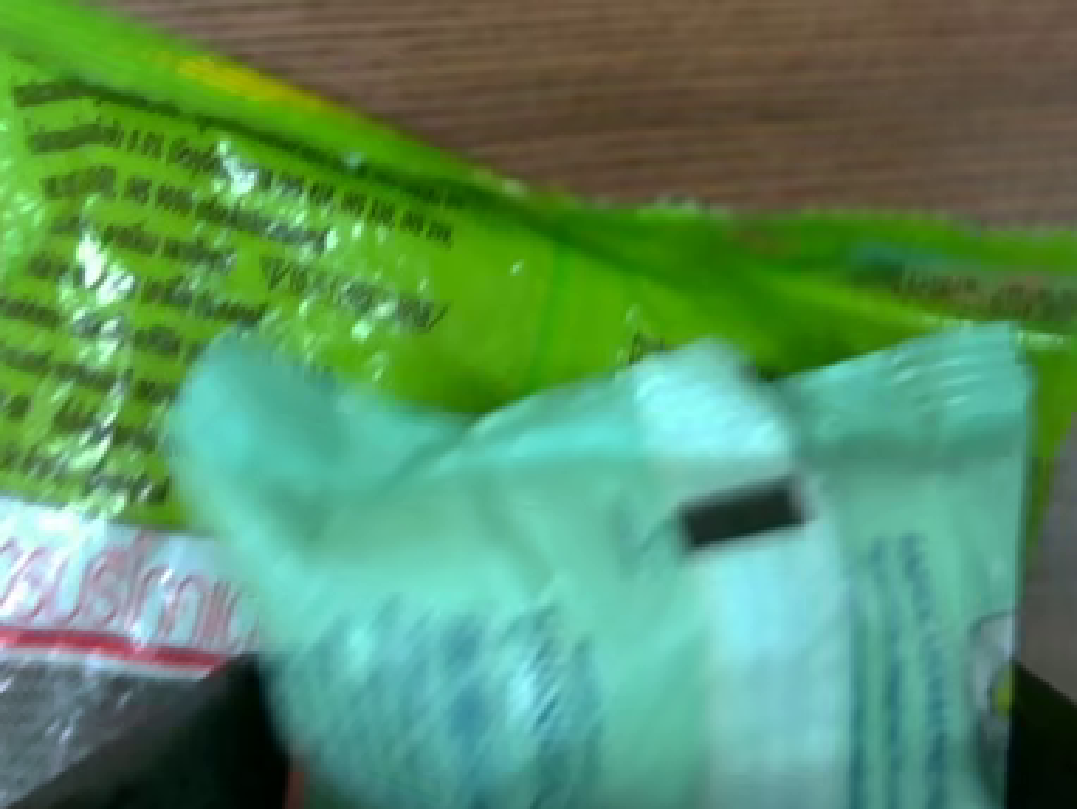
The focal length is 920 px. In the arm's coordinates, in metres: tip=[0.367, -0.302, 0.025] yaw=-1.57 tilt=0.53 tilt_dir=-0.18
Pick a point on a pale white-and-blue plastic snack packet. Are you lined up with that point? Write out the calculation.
Pale white-and-blue plastic snack packet: pixel (635, 593)
Going straight down, the gripper lands at: (613, 704)
Offset right in the image ≈ -0.001 m
Offset up in the image ≈ 0.015 m
Image right, in the arm's axes = (cos(yaw), sin(yaw)) = (cos(-1.57), sin(-1.57)) = (0.001, -1.000)
Image up, in the arm's axes = (-sin(yaw), cos(yaw)) = (1.000, 0.001)
Move = offset right · image right + offset up · image up = -0.001 · (0.001, -1.000) + 0.015 · (1.000, 0.001) = (0.015, 0.001) m
Goal = tip + move = (0.367, -0.302) + (0.015, 0.001) = (0.382, -0.301) m
Distance to move = √(0.015² + 0.001²) = 0.015 m
Lined up (within 0.02 m)? 0.015 < 0.02, so yes
